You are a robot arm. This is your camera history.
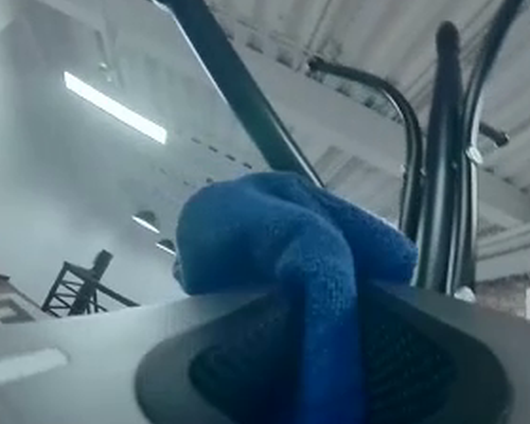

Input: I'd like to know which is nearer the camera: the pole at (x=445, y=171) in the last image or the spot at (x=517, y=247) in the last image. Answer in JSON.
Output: {"answer": "pole at (x=445, y=171) in the last image"}
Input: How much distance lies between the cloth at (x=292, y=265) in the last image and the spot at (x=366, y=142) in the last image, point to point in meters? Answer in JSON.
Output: {"answer_m": 2.02}
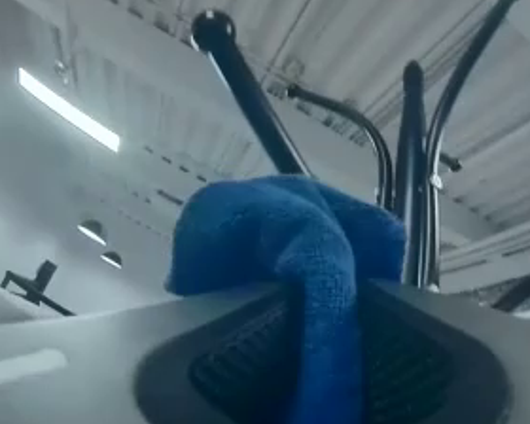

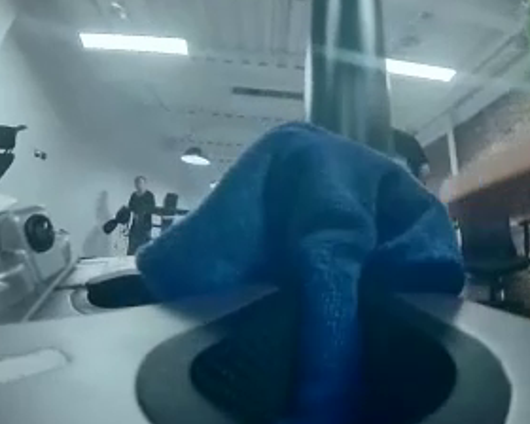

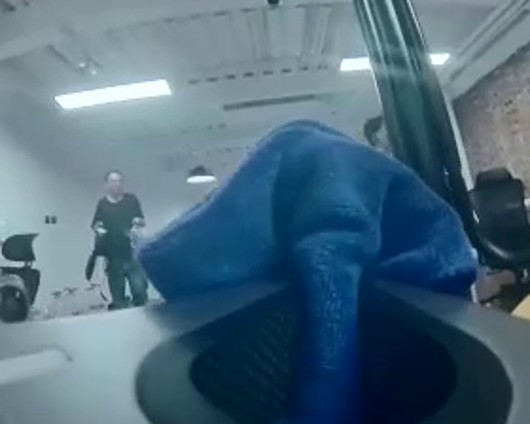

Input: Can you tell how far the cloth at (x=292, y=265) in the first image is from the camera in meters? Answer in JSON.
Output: {"answer_m": 0.08}
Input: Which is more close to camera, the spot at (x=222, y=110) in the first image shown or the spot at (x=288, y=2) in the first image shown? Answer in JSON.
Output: {"answer": "spot at (x=288, y=2) in the first image shown"}
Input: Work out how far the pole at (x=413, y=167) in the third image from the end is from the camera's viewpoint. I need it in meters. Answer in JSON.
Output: {"answer_m": 0.22}
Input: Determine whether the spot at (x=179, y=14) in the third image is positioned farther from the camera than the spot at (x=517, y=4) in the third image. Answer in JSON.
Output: {"answer": true}
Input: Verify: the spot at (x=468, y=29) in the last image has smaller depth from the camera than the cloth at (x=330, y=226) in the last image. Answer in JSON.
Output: {"answer": false}
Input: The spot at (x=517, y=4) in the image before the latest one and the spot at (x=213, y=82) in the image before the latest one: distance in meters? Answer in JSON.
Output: {"answer_m": 4.16}
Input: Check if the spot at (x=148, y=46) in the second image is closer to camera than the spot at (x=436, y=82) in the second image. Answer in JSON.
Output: {"answer": false}
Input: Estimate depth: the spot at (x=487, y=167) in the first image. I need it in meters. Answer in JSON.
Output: {"answer_m": 1.97}
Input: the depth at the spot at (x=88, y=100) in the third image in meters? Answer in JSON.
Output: {"answer_m": 3.94}
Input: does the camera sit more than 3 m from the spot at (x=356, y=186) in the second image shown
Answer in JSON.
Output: {"answer": false}
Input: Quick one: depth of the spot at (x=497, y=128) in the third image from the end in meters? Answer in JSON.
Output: {"answer_m": 1.51}
